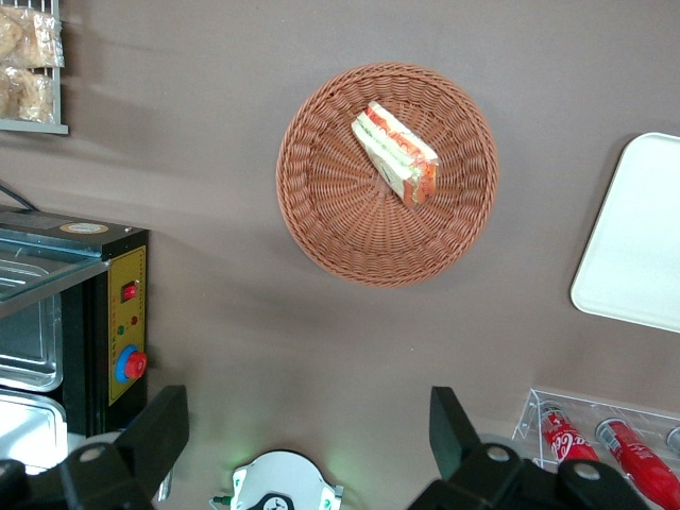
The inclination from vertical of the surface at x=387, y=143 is 42 deg.
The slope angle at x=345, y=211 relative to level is 2 deg.
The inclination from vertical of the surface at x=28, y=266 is 10 deg.
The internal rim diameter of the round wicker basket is 27.7 cm.
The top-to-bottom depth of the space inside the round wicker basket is 4.4 cm.
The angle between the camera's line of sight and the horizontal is 75 deg.
